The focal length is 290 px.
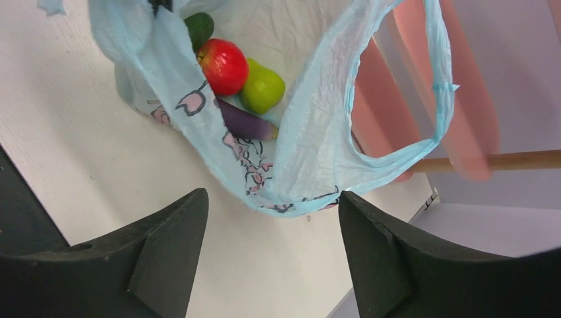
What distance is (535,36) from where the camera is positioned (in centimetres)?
49.3

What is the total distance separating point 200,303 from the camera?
0.418 m

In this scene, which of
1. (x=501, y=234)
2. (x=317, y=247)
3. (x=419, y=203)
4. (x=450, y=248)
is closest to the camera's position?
(x=450, y=248)

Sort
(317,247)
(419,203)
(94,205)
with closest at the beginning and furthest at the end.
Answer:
(94,205) → (317,247) → (419,203)

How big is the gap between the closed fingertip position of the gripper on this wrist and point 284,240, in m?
0.375

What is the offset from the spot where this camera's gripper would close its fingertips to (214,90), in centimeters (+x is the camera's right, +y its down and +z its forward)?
(-8.5, -11.2, 24.7)

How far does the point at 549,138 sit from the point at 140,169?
71.9 cm

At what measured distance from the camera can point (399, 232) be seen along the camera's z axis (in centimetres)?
8.7

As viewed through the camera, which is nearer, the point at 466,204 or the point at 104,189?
the point at 104,189

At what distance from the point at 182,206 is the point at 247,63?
0.345 m

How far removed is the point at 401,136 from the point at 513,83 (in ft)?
0.727

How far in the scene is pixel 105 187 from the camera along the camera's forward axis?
36.4cm

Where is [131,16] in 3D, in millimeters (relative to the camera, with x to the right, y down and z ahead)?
(-89, -86, 173)

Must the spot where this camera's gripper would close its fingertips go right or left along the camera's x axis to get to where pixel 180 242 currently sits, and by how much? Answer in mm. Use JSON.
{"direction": "left", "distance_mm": 33}

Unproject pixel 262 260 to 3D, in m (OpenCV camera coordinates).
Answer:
(-0.027, 0.170, 0.477)

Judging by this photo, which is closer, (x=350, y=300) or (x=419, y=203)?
(x=350, y=300)

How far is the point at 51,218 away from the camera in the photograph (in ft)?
1.092

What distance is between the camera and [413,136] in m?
0.677

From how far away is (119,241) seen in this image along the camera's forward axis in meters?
0.077

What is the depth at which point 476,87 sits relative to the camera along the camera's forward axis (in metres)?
0.515

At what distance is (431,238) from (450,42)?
512 mm

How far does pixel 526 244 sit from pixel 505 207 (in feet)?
0.436

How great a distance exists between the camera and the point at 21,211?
0.319m

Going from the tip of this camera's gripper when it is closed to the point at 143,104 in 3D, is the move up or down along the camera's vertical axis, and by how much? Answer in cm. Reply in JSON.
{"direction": "up", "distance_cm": 9.0}

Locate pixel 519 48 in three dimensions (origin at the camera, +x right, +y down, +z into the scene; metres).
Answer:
(0.438, -0.199, 0.514)

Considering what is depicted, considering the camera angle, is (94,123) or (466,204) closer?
(94,123)

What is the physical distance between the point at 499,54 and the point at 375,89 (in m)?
0.230
